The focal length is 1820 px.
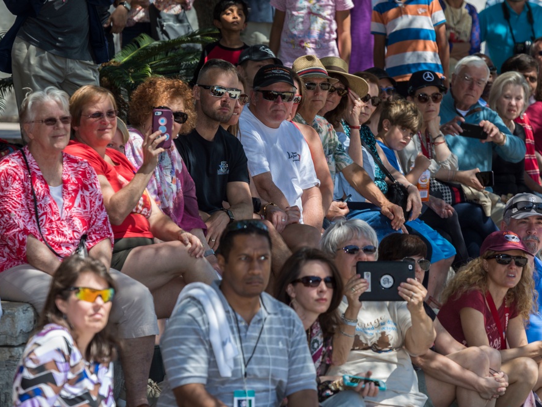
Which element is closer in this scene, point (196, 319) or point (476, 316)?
point (196, 319)

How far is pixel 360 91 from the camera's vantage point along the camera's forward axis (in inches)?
575

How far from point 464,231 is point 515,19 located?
5.67 m

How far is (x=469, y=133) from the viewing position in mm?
16531

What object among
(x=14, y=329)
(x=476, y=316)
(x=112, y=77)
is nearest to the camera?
(x=14, y=329)

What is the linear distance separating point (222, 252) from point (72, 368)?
1.18 metres

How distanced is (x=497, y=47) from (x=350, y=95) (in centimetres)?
664

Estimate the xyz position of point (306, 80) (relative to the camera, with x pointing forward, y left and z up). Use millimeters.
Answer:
(13812, -273, 930)

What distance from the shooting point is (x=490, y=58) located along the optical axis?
20625mm

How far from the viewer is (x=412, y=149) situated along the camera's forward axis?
15.7m

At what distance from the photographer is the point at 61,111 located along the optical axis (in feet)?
32.4

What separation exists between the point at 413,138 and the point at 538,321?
389cm

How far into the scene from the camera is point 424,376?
1102 cm

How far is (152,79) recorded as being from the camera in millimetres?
11641

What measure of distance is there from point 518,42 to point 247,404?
44.6ft

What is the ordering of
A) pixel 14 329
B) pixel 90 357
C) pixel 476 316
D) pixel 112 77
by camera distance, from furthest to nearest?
pixel 112 77
pixel 476 316
pixel 14 329
pixel 90 357

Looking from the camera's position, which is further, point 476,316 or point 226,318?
point 476,316

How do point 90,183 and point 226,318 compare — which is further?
point 90,183

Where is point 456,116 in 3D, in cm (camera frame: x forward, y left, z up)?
(1686, -172, 81)

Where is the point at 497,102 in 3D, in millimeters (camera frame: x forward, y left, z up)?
(17515, -2177, 974)

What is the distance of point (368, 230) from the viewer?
33.9ft

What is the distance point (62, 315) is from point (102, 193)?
2956 millimetres

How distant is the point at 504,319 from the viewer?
1157cm
